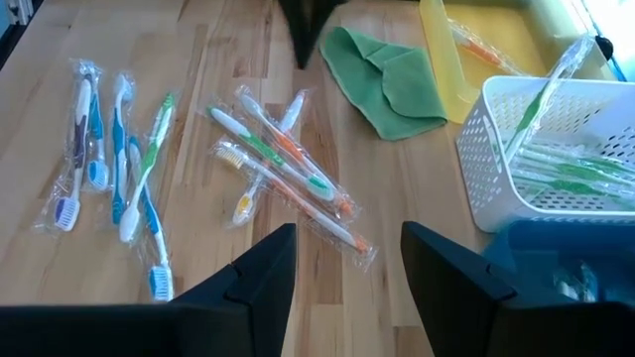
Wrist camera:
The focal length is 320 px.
The sideways correction needed to align the end effector with the white basket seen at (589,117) is 12 in to the right.
For the fingers to point right at the green cloth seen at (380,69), the wrist-cam view says move up.
The white basket appears at a camera distance of 15 in.
